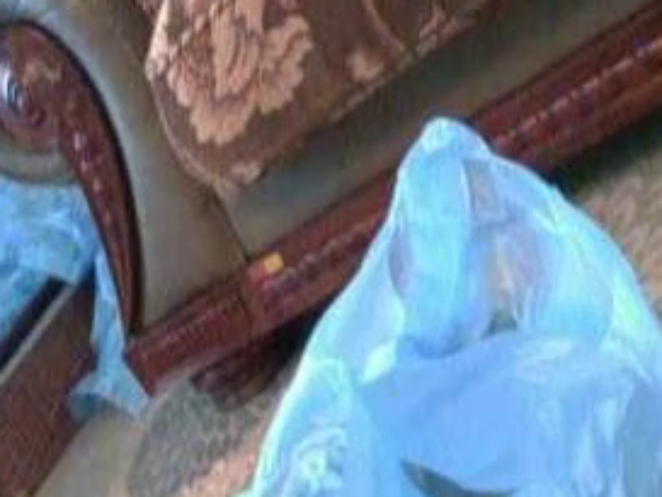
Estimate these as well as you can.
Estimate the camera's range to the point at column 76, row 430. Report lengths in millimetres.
The point at column 76, row 430 appears at a camera distance of 1671 mm.
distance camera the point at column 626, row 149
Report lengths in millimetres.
Measured from the camera, the point at column 626, row 149 is 1046 mm away.
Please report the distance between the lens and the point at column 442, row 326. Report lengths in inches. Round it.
The point at column 442, row 326 appears at a camera distance of 18 in.
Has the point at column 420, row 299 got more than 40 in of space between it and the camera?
no
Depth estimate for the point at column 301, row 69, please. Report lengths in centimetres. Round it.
The z-distance from the camera to the point at column 301, row 69 is 92 cm.
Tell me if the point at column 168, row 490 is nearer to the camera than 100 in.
yes
